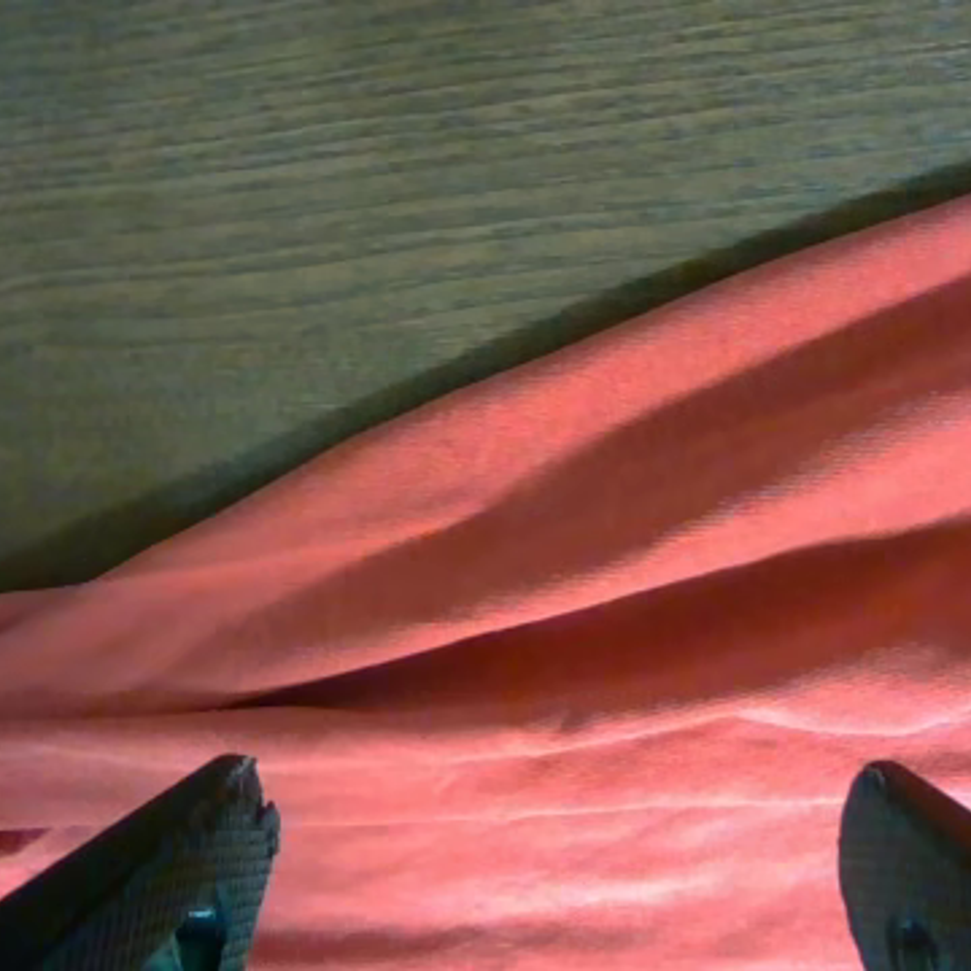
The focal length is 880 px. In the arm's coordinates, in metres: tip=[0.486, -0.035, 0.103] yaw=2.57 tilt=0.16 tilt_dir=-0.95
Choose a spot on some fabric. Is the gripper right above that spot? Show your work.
Fabric: pixel (929, 511)
Where the gripper would land: (624, 472)
Offset right in the image ≈ 0.064 m
Offset up in the image ≈ -0.005 m
Image right, in the arm's axes = (cos(yaw), sin(yaw)) = (cos(2.57), sin(2.57)) = (-0.841, 0.541)
Image up, in the arm's axes = (-sin(yaw), cos(yaw)) = (-0.541, -0.841)
Move = offset right × image right + offset up × image up = 0.064 × (-0.841, 0.541) + (-0.005) × (-0.541, -0.841) = (-0.051, 0.039) m
Goal = tip + move = (0.486, -0.035) + (-0.051, 0.039) = (0.435, 0.004) m
Length of the move = √((-0.051)² + 0.039²) = 0.064 m
Lined up (within 0.02 m)? 0.064 ≥ 0.02, so no
